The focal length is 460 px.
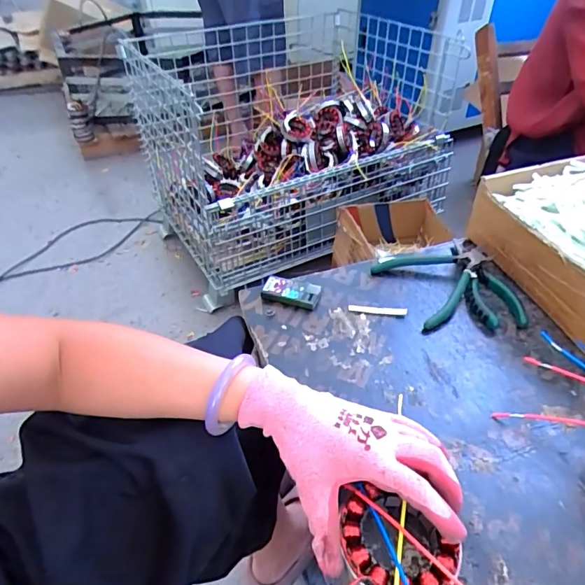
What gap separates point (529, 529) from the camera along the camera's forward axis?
364 mm

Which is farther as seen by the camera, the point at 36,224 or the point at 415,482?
the point at 36,224

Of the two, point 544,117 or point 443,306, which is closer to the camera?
point 443,306

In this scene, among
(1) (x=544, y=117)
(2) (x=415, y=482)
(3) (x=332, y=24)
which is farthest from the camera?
(3) (x=332, y=24)

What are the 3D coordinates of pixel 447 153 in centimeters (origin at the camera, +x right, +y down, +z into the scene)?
(47.5, -42.5, 140.4)

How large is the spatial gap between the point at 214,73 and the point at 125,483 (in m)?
1.606

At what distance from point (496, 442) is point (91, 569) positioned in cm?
36.7

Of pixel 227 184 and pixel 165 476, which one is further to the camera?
pixel 227 184

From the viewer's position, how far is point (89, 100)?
2320mm

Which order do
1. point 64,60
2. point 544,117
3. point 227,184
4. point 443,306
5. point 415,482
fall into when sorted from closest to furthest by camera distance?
1. point 415,482
2. point 443,306
3. point 544,117
4. point 227,184
5. point 64,60

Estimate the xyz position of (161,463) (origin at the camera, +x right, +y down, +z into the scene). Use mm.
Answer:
(-107, 140, 375)

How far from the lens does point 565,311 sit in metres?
0.510

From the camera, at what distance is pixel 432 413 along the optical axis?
17.36 inches

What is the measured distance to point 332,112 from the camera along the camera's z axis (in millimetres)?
1401

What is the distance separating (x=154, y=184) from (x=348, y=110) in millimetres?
724

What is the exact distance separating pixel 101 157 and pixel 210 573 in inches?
84.01

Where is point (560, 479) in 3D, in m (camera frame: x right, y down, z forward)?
(0.230, 0.161, 0.395)

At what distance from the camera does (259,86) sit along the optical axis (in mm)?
1711

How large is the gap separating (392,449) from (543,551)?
145mm

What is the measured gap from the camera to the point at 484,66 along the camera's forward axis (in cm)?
114.1

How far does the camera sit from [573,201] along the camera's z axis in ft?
1.702

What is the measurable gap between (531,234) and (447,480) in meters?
0.310

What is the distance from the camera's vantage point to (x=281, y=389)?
0.357m
